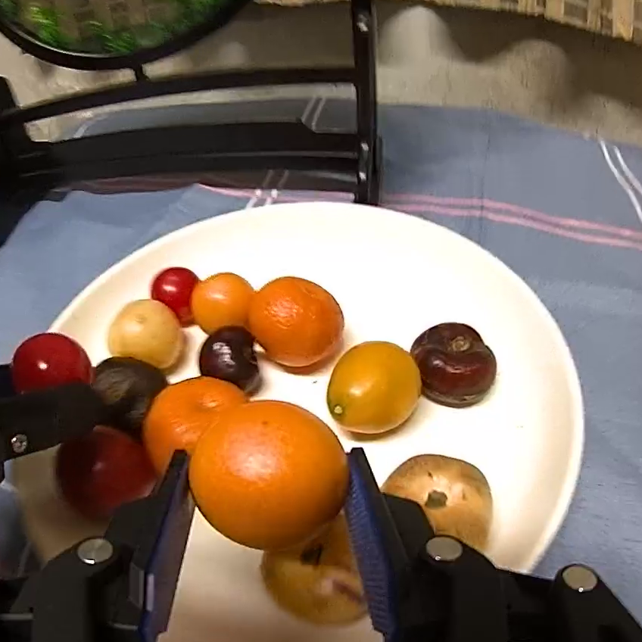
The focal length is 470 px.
### What's the actual width across the orange located at column 267, row 466 (mm)?
Looks like 36 millimetres.

### Quick one: the white plate located at column 401, row 275 or the orange located at column 267, row 466, which is farther out from the camera?
I'd go with the white plate.

### In the actual world, the orange located at column 267, row 466 is how far from the tan fruit located at column 448, row 487 (mm)?
approx 77 millimetres

### Camera distance of the tan fruit located at column 448, row 487 (mm)?
Depth: 142 millimetres.

### distance from camera to the dark red fruit located at column 48, row 357 (mm)?
Estimated at 148 millimetres.

